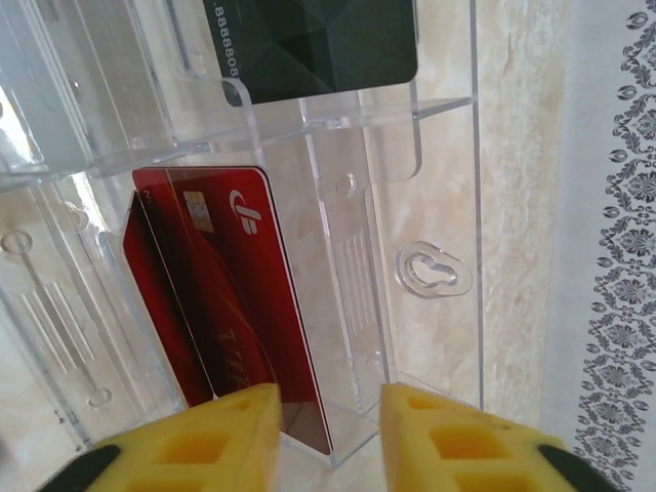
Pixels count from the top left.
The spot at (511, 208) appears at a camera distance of 13.7 inches.
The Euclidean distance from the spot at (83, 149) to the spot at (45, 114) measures 0.5 inches.
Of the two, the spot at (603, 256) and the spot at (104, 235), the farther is the spot at (603, 256).
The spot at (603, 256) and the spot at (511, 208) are 7.0 inches apart.
